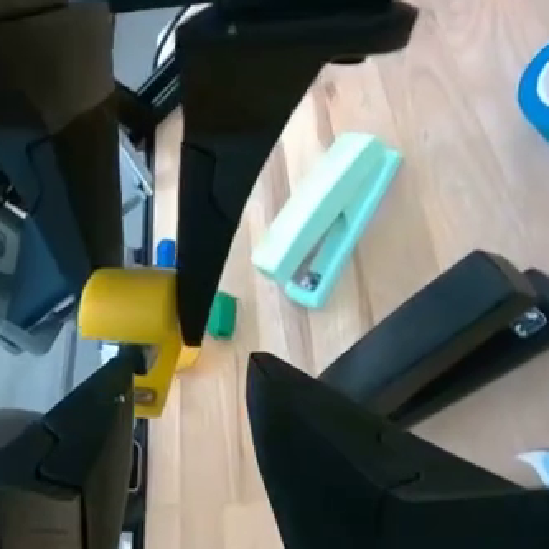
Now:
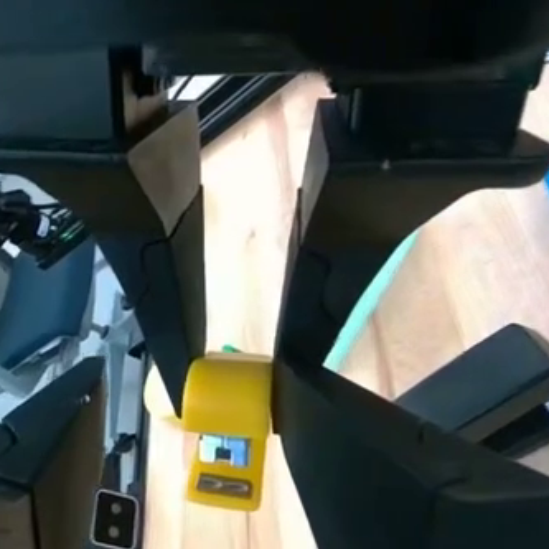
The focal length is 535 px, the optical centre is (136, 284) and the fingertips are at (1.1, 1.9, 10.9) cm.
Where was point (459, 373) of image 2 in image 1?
[426, 302]
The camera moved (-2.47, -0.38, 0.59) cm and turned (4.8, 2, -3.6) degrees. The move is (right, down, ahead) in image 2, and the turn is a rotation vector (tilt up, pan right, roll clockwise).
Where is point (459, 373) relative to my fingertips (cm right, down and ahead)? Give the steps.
Match in image 1: (426, 302)
Lens distortion: small
Corrected for the turn = (426, 302) rotated by (-4.8, -2, 3.6) degrees = (401, 364)
Parallax in x = 401 − 459 = -58 px
Pixels from centre = 401 − 136 = 265 px
Depth = (focal length × move right − pixels from centre × move ahead) / parallax = (535 × (-2.47) − 265 × 0.59) / (-58) = (-1321.45 − 156.35) / (-58) = -1477.8 / (-58) = 25.5 cm
Right of the camera ≈ 15.6 cm
Down from the camera ≈ 4.3 cm
Offset = (right, down, depth) − fingertips = (15.6, 4.3, 25.5) − (1.1, 1.9, 10.9) = (14.5, 2.4, 14.6) cm
Is that point where the fingertips would close? no
